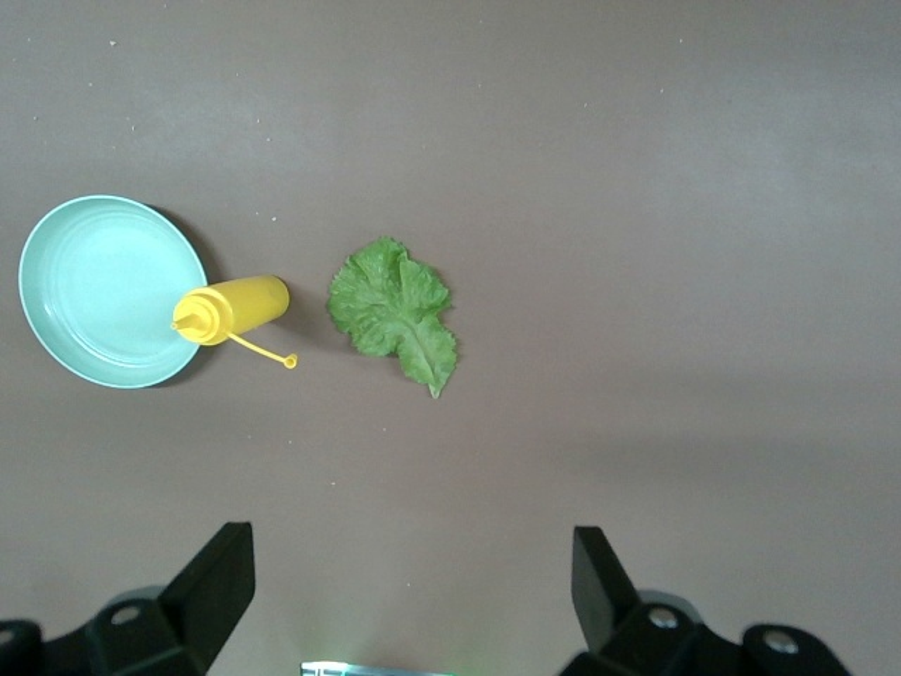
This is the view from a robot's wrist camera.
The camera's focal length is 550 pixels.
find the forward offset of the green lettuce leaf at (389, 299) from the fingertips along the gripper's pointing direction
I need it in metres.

0.400 m

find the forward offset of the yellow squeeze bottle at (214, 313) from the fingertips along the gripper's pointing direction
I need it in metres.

0.271 m

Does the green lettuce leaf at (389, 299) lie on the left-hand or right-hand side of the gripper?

Left

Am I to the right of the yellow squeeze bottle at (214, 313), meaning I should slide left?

Yep

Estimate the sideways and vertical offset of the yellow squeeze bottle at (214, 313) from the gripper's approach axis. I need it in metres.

Left 0.174 m; up 0.050 m

